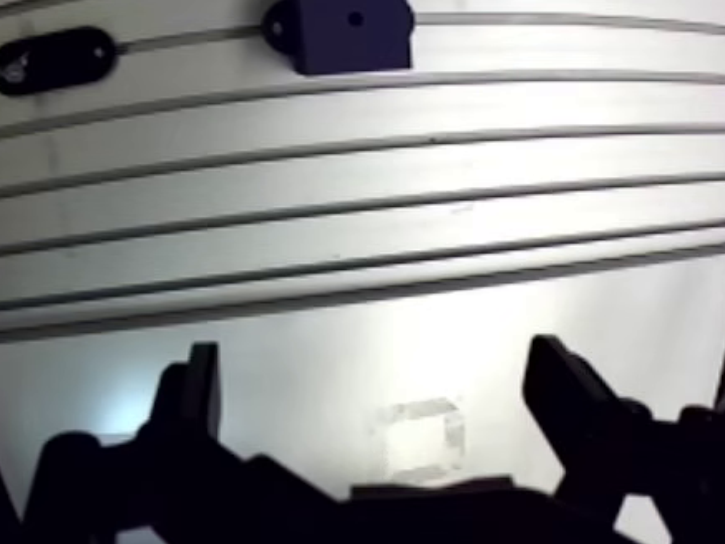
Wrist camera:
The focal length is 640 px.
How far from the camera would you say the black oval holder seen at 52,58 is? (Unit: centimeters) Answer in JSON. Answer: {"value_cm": 42.2}
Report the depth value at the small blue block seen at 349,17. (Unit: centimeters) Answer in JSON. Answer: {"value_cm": 41.3}
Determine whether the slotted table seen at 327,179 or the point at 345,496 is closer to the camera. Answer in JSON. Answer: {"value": "slotted table seen at 327,179"}
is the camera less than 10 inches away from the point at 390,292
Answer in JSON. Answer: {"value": false}
